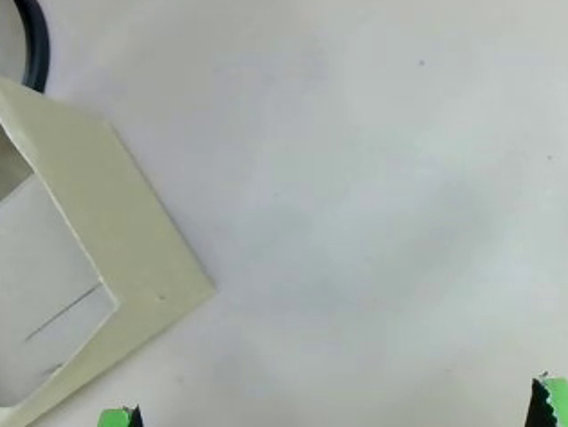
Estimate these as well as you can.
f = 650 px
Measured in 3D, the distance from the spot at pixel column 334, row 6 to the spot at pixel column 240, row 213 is 3 in.
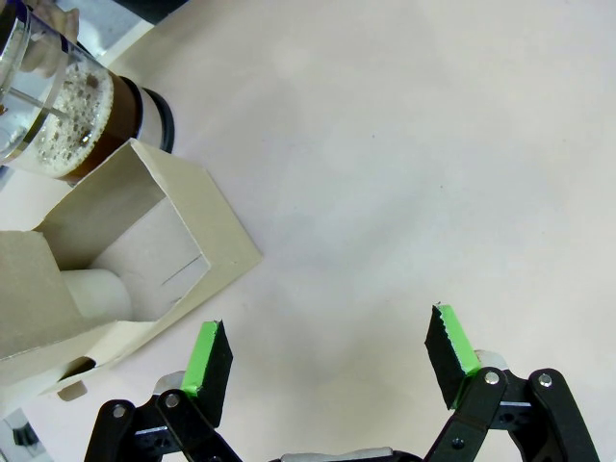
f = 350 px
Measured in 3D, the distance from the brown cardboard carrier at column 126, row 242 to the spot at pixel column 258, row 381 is 6 in.
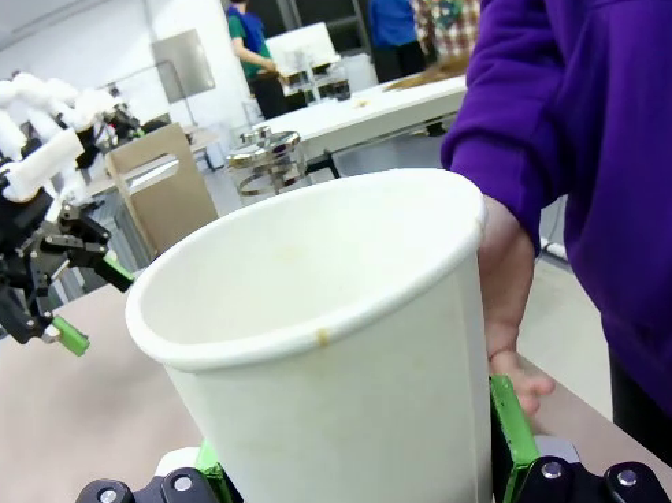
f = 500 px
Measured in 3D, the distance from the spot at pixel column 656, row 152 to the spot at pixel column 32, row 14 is 244 in.
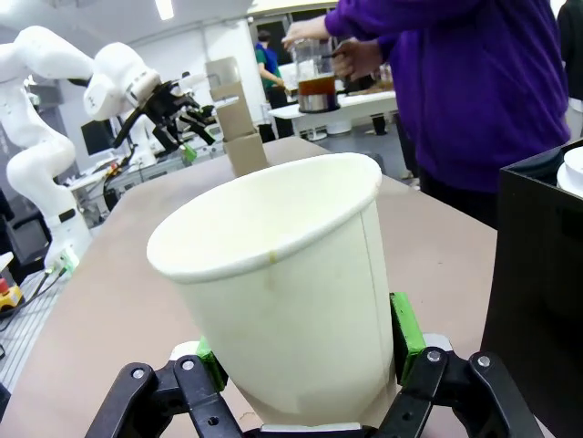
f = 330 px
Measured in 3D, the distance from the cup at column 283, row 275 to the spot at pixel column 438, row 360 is 2 in.
